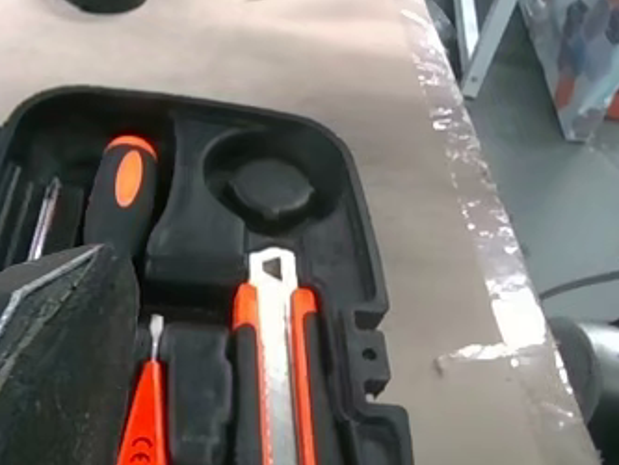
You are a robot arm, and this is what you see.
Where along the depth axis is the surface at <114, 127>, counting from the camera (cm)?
It's about 30 centimetres away.
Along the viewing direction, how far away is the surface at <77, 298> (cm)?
8 centimetres, roughly.
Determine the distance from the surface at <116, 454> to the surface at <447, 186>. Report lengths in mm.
It comes to 274 millimetres.
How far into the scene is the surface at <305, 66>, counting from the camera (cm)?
38 centimetres, roughly.
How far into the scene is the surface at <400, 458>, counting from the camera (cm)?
The surface at <400, 458> sits about 22 centimetres away.
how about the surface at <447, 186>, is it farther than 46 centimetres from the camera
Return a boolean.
false
